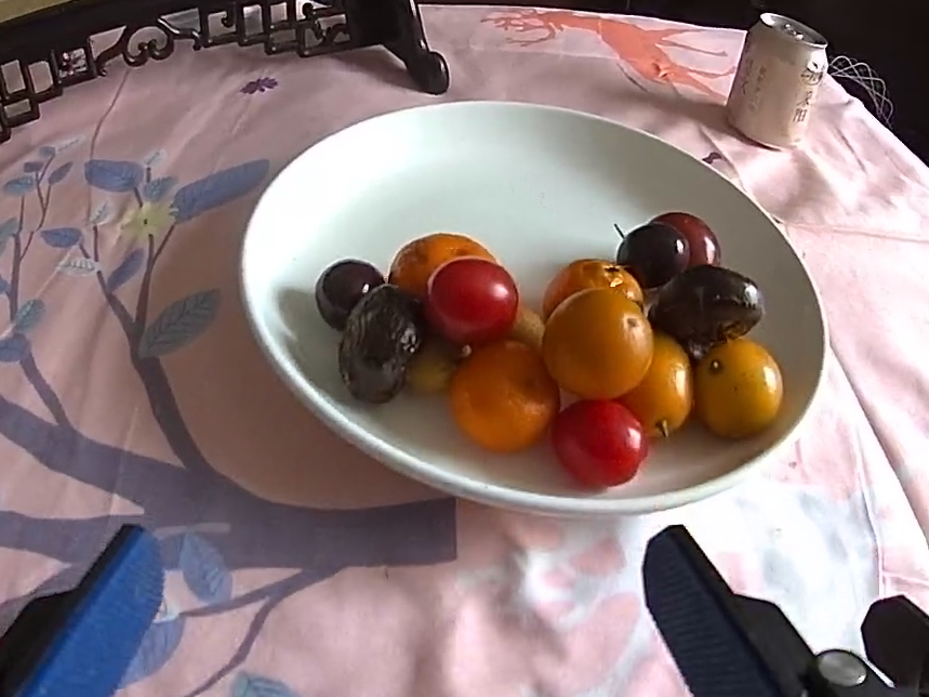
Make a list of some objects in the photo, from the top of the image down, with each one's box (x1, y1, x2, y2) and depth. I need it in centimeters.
- silver beverage can: [727, 13, 828, 148], 37.6 cm
- white plate: [241, 102, 826, 515], 35.2 cm
- red tomato: [653, 212, 721, 266], 27.2 cm
- orange fruit: [388, 233, 495, 300], 25.1 cm
- red tomato: [424, 257, 520, 346], 22.1 cm
- orange fruit: [541, 259, 643, 320], 25.0 cm
- orange fruit: [542, 286, 654, 400], 20.3 cm
- orange fruit: [620, 332, 693, 438], 21.8 cm
- orange fruit: [693, 338, 784, 439], 21.3 cm
- orange fruit: [448, 340, 560, 452], 21.7 cm
- red tomato: [550, 400, 648, 489], 20.8 cm

